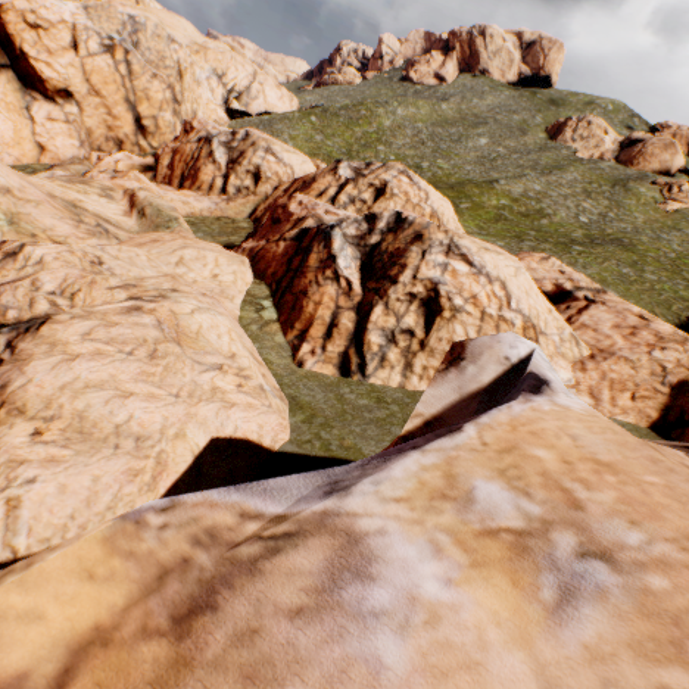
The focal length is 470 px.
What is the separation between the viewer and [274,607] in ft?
9.95

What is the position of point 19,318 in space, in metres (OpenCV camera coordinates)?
(-9.17, -0.72, 14.10)

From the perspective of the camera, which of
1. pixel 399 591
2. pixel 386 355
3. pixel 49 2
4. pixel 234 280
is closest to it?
pixel 399 591

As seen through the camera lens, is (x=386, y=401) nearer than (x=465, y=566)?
No

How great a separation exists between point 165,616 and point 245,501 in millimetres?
1059

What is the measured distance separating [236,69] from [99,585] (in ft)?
277

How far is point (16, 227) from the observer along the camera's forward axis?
21.8 metres

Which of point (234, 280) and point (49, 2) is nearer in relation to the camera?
point (234, 280)

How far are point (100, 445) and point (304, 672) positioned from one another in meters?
9.80

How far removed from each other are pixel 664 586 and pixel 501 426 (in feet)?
7.54

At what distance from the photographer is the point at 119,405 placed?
12115 millimetres

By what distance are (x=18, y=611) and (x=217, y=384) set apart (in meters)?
11.9

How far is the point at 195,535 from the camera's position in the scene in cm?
347

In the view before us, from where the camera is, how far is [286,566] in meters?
3.32

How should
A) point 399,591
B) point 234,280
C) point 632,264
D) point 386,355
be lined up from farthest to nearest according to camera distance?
1. point 632,264
2. point 234,280
3. point 386,355
4. point 399,591

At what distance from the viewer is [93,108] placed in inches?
2139

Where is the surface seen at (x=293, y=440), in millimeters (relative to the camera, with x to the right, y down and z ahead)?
(-1507, 2975, 14577)

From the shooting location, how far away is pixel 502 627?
9.52 ft

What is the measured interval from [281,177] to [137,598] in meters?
45.0

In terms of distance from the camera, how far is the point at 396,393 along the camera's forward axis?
18.2 m

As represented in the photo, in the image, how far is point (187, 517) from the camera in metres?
3.59

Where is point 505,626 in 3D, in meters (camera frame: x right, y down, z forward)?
(1.04, 1.80, 2.91)

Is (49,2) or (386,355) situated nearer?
(386,355)
